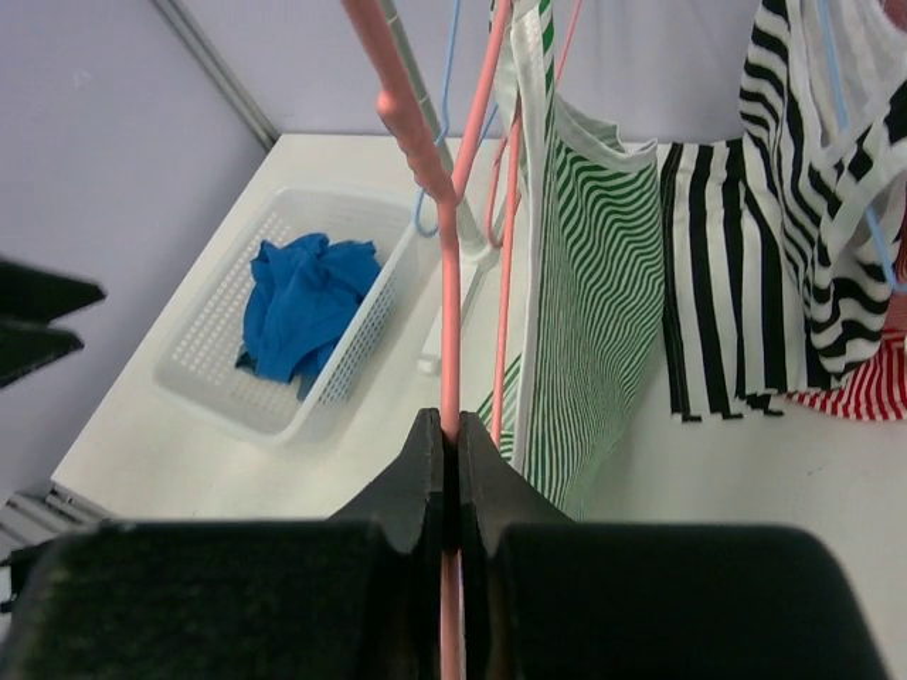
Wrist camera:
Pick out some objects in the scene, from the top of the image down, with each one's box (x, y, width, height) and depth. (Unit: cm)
black white striped cloth: [659, 0, 248, 421], 57.9 cm
blue clothes hanger: [818, 0, 89, 293], 31.6 cm
white metal rack: [380, 0, 117, 374], 71.9 cm
white plastic basket: [154, 186, 265, 257], 73.4 cm
blue cloth: [237, 234, 143, 150], 65.3 cm

